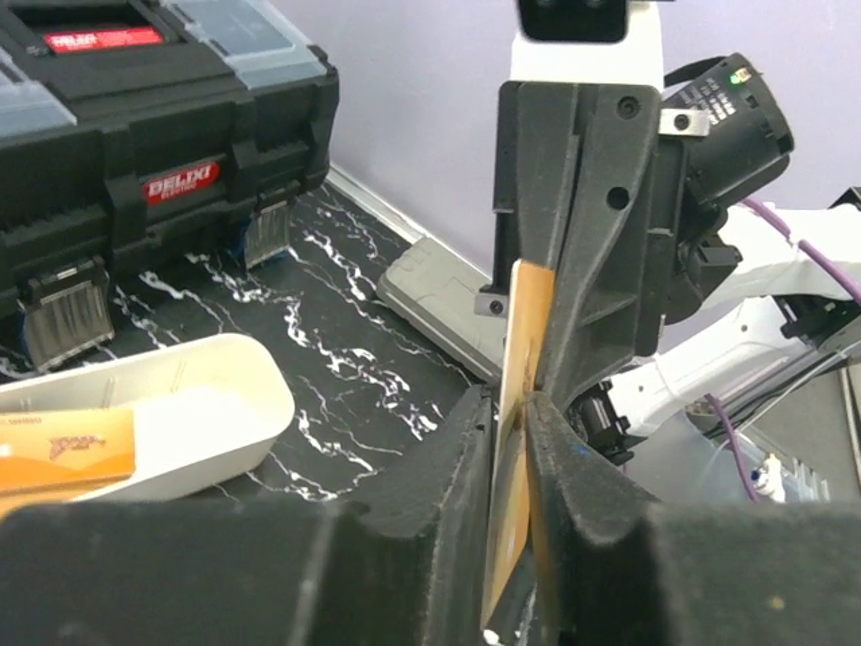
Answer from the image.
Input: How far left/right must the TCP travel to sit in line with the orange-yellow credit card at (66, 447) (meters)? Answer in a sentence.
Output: Centering the tool tip on the orange-yellow credit card at (66, 447) calls for a sideways translation of 0.315 m to the left.
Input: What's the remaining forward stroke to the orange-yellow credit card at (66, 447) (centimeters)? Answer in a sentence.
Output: The along-axis distance from the fingertips to the orange-yellow credit card at (66, 447) works out to 11.3 cm.
